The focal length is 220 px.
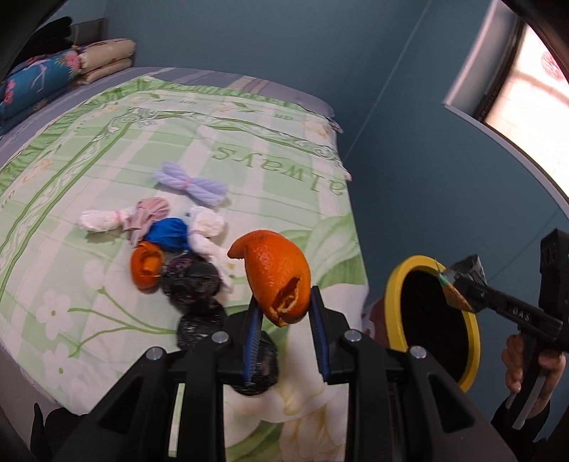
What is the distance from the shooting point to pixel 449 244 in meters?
0.529

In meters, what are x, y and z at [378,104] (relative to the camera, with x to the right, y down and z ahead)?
(0.690, -1.014, 1.273)

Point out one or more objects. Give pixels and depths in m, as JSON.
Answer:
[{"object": "bed", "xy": [249, 142], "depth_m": 0.530}, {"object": "orange peel", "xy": [276, 275], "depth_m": 0.097}, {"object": "bin", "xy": [395, 295], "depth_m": 0.275}]

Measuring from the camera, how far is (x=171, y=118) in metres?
0.518

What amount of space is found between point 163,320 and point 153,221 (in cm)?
13.3

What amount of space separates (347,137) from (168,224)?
1.674 metres

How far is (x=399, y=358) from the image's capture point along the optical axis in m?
0.065

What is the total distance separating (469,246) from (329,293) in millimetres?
467

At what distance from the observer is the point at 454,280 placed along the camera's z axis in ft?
0.597

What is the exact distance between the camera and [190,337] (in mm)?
202

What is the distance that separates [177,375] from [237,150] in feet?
1.703

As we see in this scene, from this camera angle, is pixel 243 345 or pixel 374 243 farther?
pixel 374 243

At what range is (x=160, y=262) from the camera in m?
0.255

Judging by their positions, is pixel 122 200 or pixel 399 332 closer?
pixel 399 332

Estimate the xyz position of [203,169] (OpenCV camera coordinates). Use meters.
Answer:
(-0.171, -0.152, 0.422)

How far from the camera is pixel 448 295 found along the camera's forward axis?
19.0cm

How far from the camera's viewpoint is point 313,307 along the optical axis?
100 mm

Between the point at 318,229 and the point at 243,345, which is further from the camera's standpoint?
the point at 318,229
